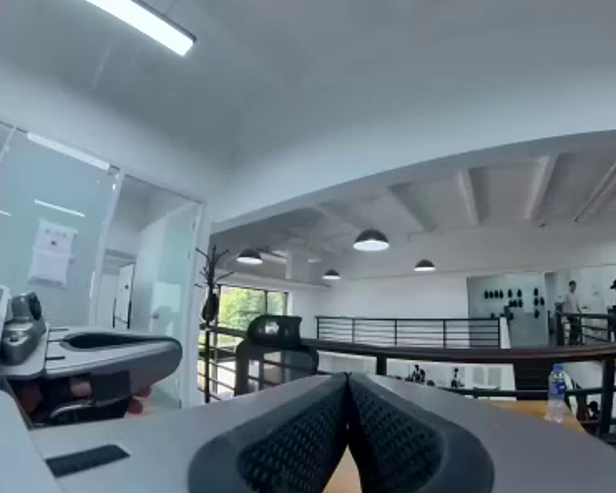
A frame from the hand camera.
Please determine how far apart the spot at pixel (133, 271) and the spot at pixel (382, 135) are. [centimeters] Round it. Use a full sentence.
The spot at pixel (382, 135) lies at a distance from the spot at pixel (133, 271) of about 401 cm.

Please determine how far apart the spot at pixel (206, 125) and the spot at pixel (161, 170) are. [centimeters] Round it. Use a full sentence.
The spot at pixel (161, 170) lies at a distance from the spot at pixel (206, 125) of about 85 cm.

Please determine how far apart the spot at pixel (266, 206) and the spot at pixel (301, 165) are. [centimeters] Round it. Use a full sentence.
The spot at pixel (301, 165) lies at a distance from the spot at pixel (266, 206) of about 52 cm.

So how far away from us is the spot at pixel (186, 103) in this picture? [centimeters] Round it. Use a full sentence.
Measured from the camera, the spot at pixel (186, 103) is 279 cm away.

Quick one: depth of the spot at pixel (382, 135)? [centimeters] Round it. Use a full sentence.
From the lens, the spot at pixel (382, 135) is about 172 cm away.

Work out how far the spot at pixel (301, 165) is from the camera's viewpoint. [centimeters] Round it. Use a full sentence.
Relative to the camera, the spot at pixel (301, 165) sits at a depth of 221 cm.

